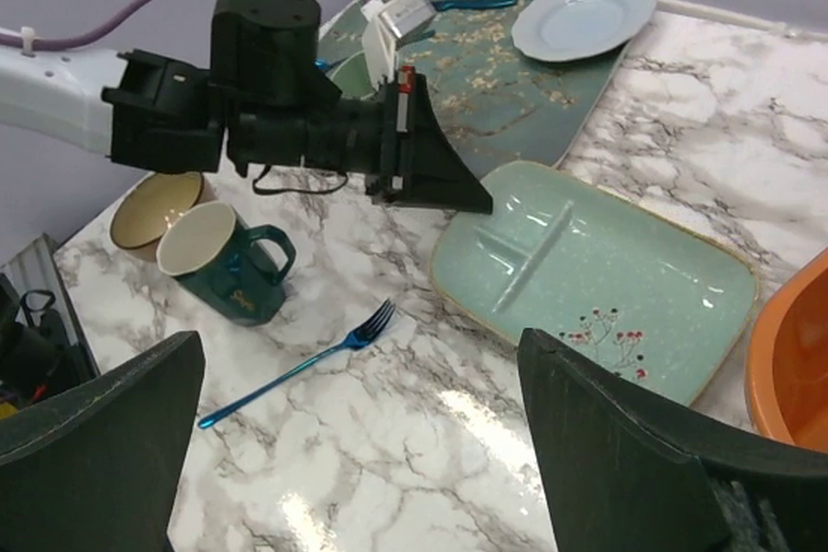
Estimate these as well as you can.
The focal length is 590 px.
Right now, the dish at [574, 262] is 34 cm from the gripper tips.
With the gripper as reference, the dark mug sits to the left.
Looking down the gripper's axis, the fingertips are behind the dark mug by 25 cm.
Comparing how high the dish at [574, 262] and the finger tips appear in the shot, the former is higher.
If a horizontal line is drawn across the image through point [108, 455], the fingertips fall above it.
